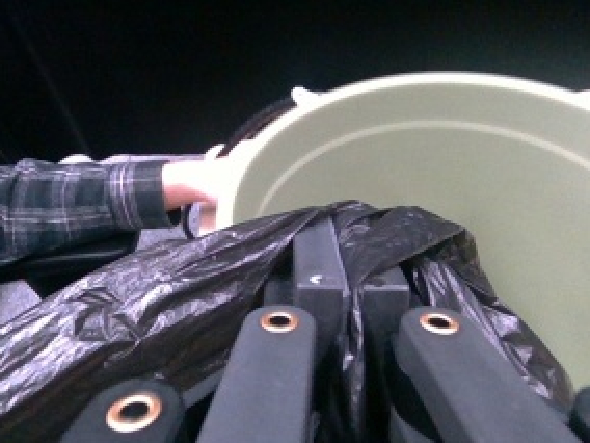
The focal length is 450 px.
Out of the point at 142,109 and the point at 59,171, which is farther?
the point at 142,109

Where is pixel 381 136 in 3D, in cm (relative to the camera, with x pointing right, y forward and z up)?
(5.4, 28.7, 5.4)

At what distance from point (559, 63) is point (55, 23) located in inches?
54.13

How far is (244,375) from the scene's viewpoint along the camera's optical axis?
6.2cm

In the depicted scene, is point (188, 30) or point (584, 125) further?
point (188, 30)

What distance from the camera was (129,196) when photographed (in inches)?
17.47

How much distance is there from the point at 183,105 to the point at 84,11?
1.128 ft

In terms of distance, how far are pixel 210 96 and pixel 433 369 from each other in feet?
4.322

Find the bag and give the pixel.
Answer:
(158, 298)

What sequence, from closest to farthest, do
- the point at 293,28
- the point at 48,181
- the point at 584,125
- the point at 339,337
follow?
the point at 339,337, the point at 584,125, the point at 48,181, the point at 293,28

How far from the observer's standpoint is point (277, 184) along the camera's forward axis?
0.860 feet

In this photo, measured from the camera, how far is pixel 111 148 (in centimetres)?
141.9

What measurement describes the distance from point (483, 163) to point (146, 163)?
0.318 meters

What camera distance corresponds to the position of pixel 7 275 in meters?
0.480

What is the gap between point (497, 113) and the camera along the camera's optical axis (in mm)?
276

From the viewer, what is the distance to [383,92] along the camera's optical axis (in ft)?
0.891

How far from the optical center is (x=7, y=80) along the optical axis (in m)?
1.241

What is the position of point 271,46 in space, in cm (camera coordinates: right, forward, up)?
(-6.5, 119.9, 46.7)
